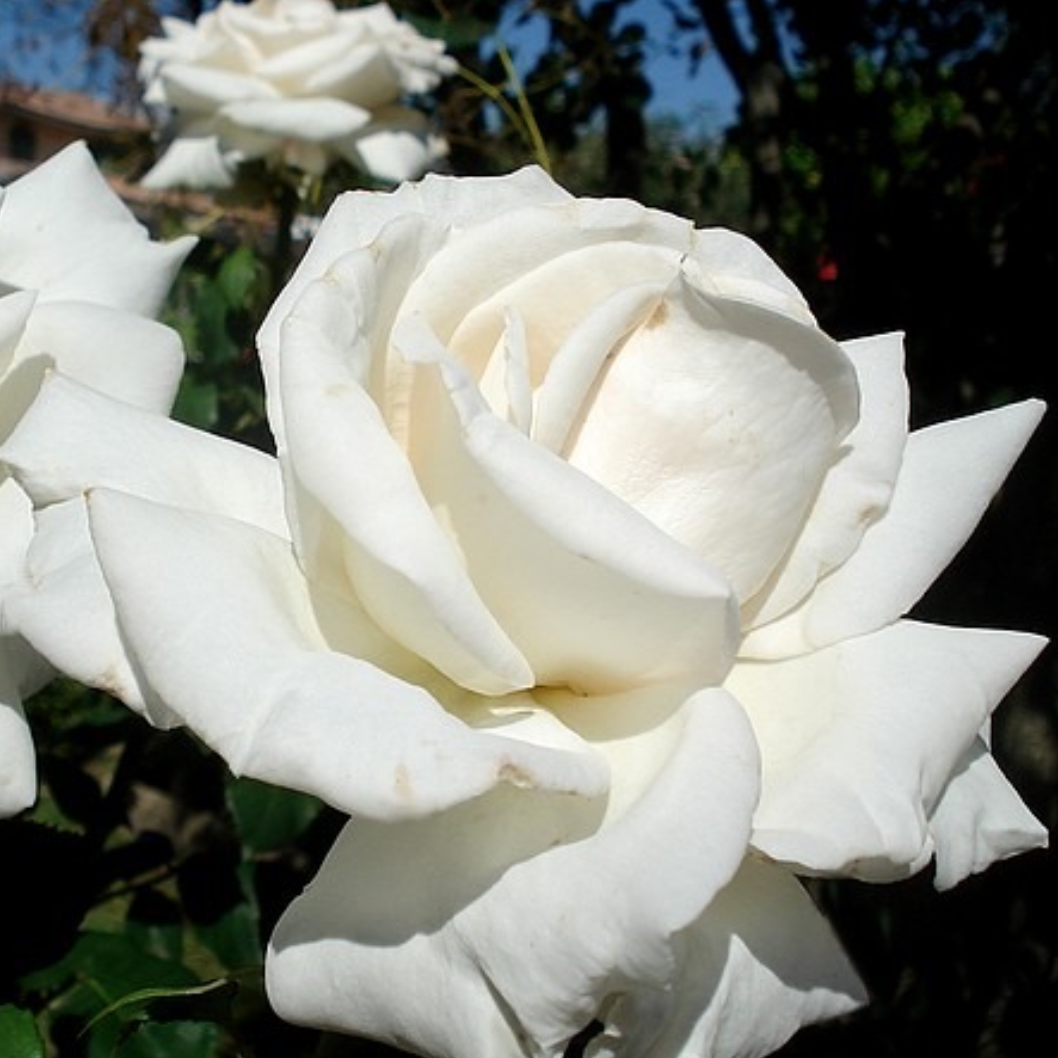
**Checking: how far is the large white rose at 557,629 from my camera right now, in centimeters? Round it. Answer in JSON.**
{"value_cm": 22}

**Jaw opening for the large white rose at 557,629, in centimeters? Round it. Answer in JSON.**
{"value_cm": 11}

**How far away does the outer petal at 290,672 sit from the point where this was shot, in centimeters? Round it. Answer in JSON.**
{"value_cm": 21}

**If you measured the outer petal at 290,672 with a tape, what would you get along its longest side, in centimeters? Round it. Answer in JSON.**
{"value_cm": 6}

